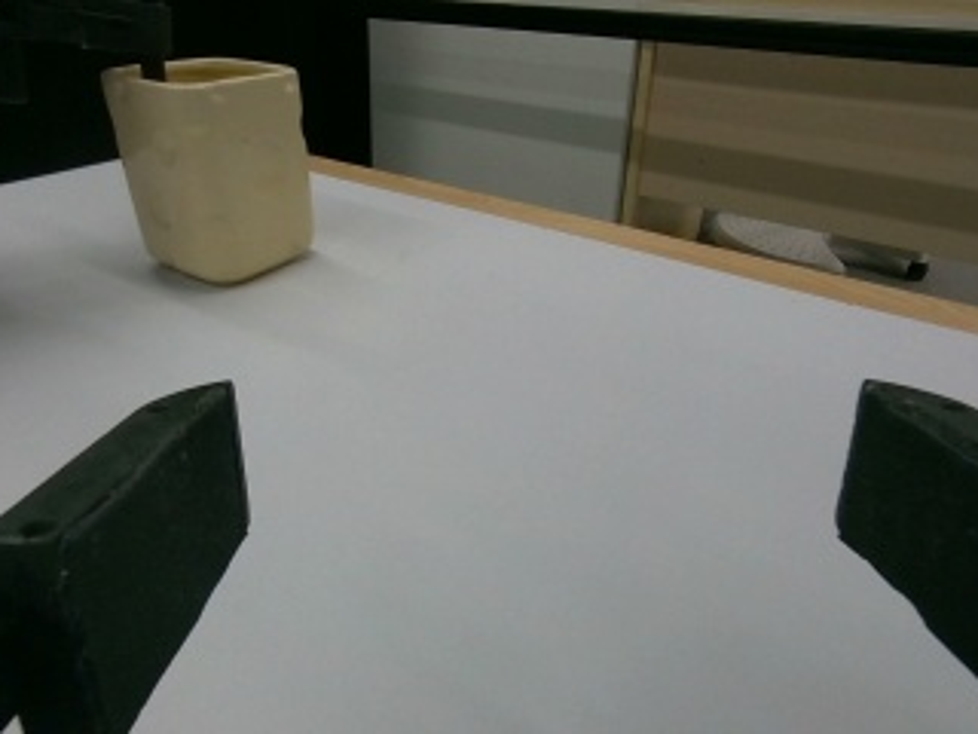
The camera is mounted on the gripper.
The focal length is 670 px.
### Planning a pinch grasp on the cream square ceramic cup @ (209, 123): how wide is it in centimeters?
9.6

### Need depth of the cream square ceramic cup @ (209, 123) from the camera. (in centimeters)
33.0

